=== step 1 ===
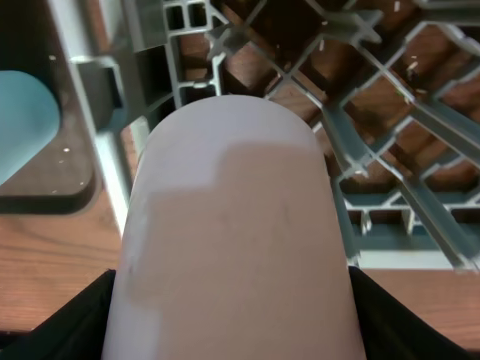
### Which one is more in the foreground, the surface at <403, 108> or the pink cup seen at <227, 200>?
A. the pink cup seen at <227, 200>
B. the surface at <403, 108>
A. the pink cup seen at <227, 200>

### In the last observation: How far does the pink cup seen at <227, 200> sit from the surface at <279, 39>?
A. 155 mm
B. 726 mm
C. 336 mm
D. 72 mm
A. 155 mm

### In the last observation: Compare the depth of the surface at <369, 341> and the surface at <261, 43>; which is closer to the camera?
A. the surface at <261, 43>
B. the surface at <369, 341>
B. the surface at <369, 341>

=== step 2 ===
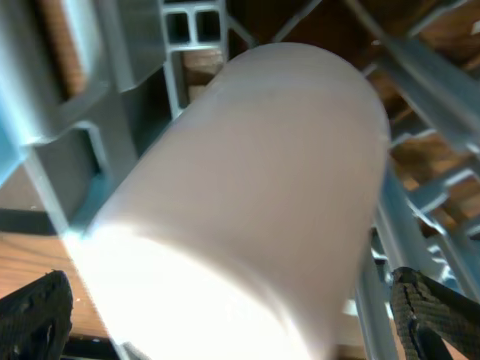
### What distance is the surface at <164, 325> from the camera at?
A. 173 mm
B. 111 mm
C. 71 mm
C. 71 mm

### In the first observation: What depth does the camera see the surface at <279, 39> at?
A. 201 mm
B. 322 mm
A. 201 mm

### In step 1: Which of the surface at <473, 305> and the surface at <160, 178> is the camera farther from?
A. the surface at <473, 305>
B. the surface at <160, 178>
A. the surface at <473, 305>

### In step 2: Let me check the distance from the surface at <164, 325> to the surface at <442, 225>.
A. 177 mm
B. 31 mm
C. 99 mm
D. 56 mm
A. 177 mm

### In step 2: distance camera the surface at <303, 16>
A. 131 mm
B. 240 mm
A. 131 mm

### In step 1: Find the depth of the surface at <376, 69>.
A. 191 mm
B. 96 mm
A. 191 mm

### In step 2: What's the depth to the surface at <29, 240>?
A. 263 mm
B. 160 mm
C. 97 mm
A. 263 mm

